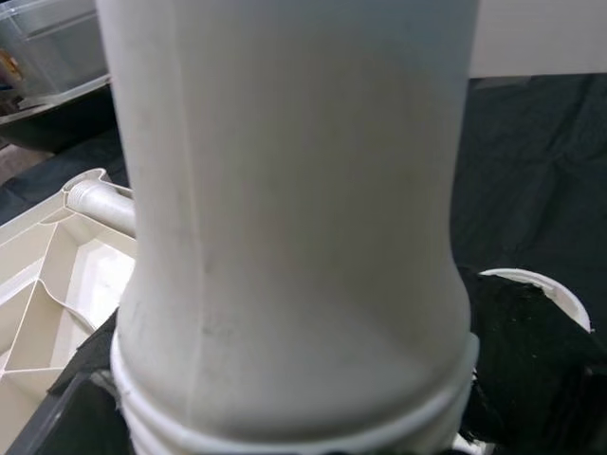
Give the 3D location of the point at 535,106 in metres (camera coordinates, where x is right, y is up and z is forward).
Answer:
(0.224, 0.121, 0.379)

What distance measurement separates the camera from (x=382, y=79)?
46 millimetres

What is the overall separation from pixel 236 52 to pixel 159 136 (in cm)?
1.7

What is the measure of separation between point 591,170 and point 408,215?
30.1cm

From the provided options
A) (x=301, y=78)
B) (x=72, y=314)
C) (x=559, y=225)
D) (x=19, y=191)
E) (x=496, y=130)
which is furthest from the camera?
(x=19, y=191)

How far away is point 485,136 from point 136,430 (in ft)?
1.224

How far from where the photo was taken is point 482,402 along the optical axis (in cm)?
7.0

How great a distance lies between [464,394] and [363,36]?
5.4 centimetres

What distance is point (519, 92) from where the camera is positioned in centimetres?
41.2

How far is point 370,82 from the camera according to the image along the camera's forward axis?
0.046 meters

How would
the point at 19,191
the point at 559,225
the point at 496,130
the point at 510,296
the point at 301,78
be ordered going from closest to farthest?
the point at 301,78
the point at 510,296
the point at 559,225
the point at 496,130
the point at 19,191

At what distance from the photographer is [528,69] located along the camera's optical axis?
0.478 meters

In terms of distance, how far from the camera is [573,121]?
342 mm

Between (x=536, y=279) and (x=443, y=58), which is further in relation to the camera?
(x=536, y=279)

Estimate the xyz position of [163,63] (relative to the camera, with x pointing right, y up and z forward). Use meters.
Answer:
(-0.018, 0.021, 0.047)

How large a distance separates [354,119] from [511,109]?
40.6 centimetres

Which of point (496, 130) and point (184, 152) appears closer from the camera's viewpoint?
point (184, 152)

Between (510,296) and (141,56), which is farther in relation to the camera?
(510,296)

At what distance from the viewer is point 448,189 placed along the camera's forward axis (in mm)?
60

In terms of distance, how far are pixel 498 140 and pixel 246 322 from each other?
35.3 centimetres

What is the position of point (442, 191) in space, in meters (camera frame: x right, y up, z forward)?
(0.020, 0.006, 0.058)

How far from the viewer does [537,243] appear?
23.8cm

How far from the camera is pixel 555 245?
0.232m
